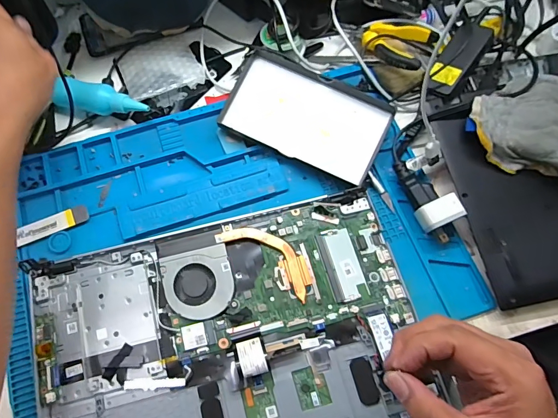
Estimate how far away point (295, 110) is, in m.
0.430
